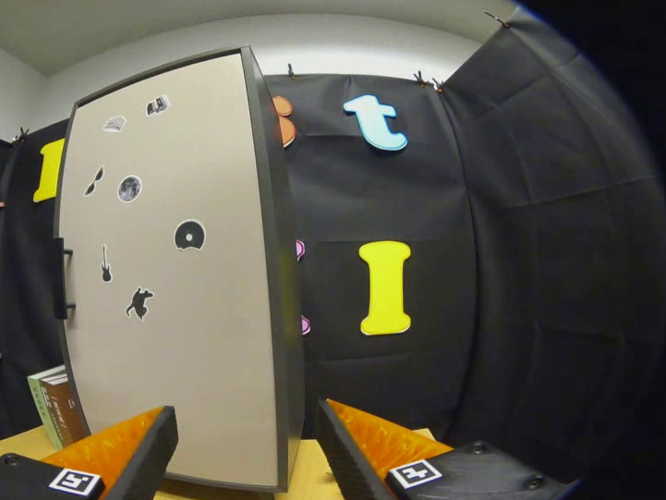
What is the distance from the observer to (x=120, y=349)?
12.49 inches

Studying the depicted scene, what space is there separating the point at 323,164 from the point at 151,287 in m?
0.723

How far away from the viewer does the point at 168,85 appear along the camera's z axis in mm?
380

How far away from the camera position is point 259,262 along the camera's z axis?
1.134 ft

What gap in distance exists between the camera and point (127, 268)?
335mm

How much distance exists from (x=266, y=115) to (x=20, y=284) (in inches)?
42.60

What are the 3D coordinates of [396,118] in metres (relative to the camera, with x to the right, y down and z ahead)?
(0.271, -0.537, 0.990)

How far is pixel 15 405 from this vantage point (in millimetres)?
466

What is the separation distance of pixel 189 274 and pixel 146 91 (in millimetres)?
385

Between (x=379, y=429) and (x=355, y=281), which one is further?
(x=355, y=281)

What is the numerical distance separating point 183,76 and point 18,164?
1.040 meters

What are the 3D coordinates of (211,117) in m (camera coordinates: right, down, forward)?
(-0.161, -0.226, 0.371)

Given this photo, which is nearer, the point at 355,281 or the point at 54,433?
the point at 54,433

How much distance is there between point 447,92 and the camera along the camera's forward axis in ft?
3.386

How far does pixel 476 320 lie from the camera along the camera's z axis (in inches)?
37.02

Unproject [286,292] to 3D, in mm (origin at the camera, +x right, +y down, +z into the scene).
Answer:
(-58, 61, 370)

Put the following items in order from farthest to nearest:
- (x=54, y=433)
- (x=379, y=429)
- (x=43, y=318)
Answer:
(x=43, y=318) → (x=54, y=433) → (x=379, y=429)

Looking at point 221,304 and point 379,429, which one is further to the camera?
point 221,304

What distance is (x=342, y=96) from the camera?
97.4 centimetres

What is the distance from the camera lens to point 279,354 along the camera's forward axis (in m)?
0.331

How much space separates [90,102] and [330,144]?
719 millimetres

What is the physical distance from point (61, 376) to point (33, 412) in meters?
0.638

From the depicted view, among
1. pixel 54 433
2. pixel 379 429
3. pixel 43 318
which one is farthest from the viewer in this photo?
pixel 43 318
